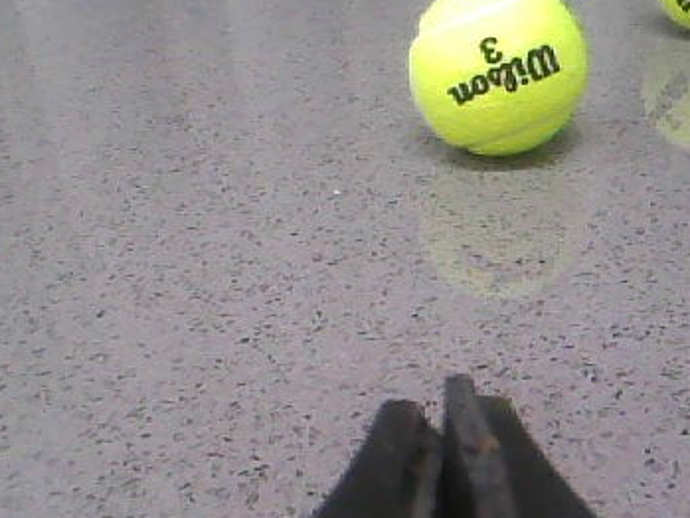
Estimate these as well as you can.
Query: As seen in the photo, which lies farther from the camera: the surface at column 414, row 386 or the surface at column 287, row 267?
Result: the surface at column 287, row 267
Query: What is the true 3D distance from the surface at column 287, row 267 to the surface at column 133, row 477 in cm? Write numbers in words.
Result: ten centimetres
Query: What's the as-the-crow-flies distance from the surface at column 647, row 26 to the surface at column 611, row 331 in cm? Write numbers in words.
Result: thirty-one centimetres
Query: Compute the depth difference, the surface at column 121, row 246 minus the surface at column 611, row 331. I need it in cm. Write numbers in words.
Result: seven centimetres
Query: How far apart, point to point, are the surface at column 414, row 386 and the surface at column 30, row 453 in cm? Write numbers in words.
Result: nine centimetres
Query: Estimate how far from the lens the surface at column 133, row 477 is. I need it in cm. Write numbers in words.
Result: twenty-three centimetres
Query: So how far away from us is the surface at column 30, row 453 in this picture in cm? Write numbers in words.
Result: twenty-four centimetres
